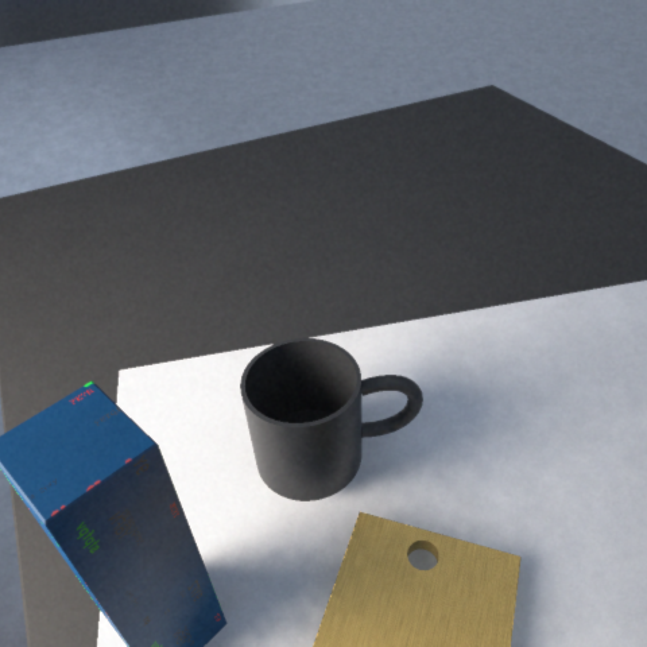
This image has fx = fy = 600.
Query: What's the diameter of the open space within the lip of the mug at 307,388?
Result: About 66 mm.
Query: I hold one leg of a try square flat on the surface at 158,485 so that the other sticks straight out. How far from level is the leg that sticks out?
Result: About 0 degrees.
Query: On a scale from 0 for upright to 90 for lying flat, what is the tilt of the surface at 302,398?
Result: About 0 degrees.
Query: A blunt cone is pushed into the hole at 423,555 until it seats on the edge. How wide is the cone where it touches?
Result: About 18 mm.
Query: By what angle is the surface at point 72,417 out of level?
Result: About 0 degrees.
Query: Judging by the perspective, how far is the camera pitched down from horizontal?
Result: About 42 degrees.
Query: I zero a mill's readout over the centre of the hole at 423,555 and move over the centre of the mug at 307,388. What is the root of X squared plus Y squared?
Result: About 103 mm.
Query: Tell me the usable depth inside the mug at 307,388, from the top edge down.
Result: About 66 mm.
